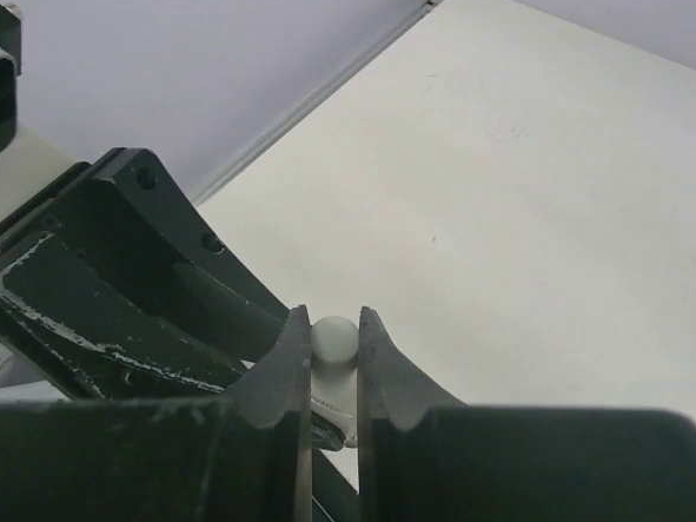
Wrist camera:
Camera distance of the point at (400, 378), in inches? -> 4 in.
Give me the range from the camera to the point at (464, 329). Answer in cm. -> 52 cm.
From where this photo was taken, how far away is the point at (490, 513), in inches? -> 1 in.
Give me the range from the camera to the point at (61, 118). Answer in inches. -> 21 in.
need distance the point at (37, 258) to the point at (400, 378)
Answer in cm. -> 11 cm.
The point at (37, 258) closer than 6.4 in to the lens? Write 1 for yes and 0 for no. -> 1
